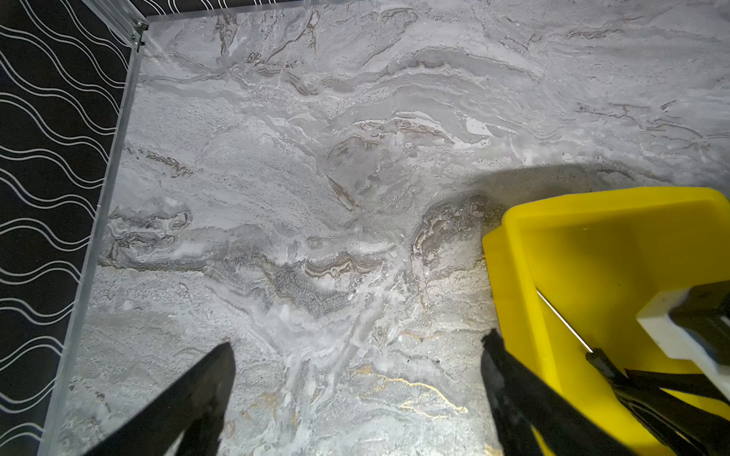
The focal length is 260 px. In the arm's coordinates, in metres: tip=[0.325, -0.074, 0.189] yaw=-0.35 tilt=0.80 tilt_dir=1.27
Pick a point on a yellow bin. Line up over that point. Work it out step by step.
Yellow bin: pixel (604, 247)
Going straight down, the gripper lands at: (371, 330)
Gap right in the picture ≈ 0.249 m
Gap up in the picture ≈ 0.075 m
Picture right, in the arm's axes = (cos(yaw), sin(yaw)) = (cos(-0.35), sin(-0.35)) = (0.939, -0.343)
Picture up, in the arm's axes = (-sin(yaw), cos(yaw)) = (0.343, 0.939)
Move = gap right × picture right + gap up × picture up = 0.249 × (0.939, -0.343) + 0.075 × (0.343, 0.939) = (0.260, -0.015) m
New position = tip + move = (0.325, -0.074) + (0.260, -0.015) = (0.585, -0.089) m
Length of the move = √(0.260² + (-0.015)²) = 0.260 m
Lined up before the move (within 0.02 m)? 0.260 ≥ 0.02, so no
